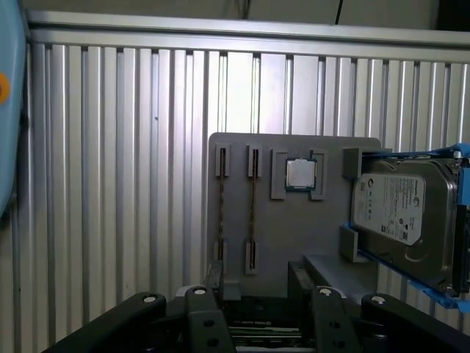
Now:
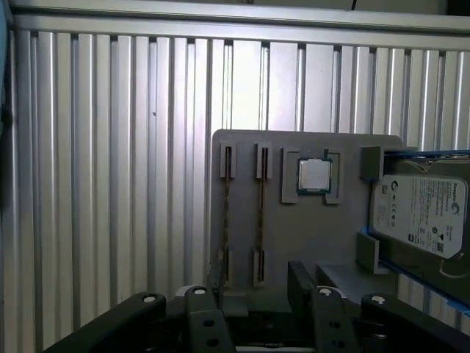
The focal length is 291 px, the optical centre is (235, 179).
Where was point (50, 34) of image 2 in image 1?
[62, 46]
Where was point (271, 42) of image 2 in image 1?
[262, 53]
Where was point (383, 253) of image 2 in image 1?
[362, 244]
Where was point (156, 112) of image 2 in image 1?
[157, 116]
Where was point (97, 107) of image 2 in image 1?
[104, 112]
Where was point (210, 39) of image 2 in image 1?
[207, 51]
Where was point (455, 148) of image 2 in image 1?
[429, 149]
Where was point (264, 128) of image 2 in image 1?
[255, 131]
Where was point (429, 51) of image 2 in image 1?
[405, 62]
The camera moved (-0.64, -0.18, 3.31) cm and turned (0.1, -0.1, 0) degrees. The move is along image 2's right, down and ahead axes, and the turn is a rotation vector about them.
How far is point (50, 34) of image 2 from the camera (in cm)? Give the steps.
In image 1: (62, 46)
Lens distortion: small
Without the rotation = (62, 46) rotated by (-0.1, 0.1, 0) degrees = (63, 47)
Parallax in x = 63 - 50 = 13 px
Pixels from centre = 63 - 235 = -172 px
Depth = (focal length * move right - pixels from centre * move ahead) / parallax = (291 * (-0.64) - (-172) * 3.31) / 13 = (-186.24 - (-569.32)) / 13 = 383.08 / 13 = 29.5 cm
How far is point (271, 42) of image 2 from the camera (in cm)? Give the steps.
In image 1: (262, 53)
Lens distortion: small
Without the rotation = (262, 53) rotated by (-0.1, 0.1, 0) degrees = (262, 54)
Parallax in y = 54 - 42 = 12 px
Pixels from centre = 54 - 179 = -125 px
Depth = (focal length * move down - pixels from centre * move ahead) / parallax = (291 * (-0.18) - (-125) * 3.31) / 12 = (-52.38 - (-413.75)) / 12 = 361.37 / 12 = 30.1 cm
